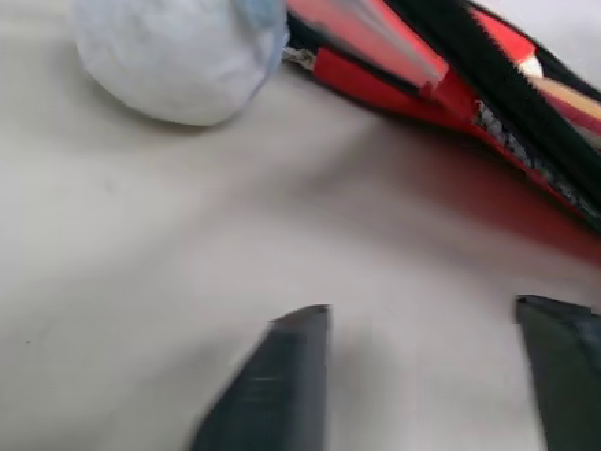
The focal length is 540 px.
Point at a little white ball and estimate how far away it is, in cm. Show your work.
Position in the image: (163, 40)
Edge pixels: (73, 26), (282, 26)
Span in the image = 282 - 73 = 209 px
Actual span: about 6.4 cm
Depth = focal length * actual span / span in the image = 540 * 6.4 / 209 = 16.5 cm
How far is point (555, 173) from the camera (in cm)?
13.4
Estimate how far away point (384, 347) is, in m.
0.150
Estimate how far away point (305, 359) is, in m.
0.080
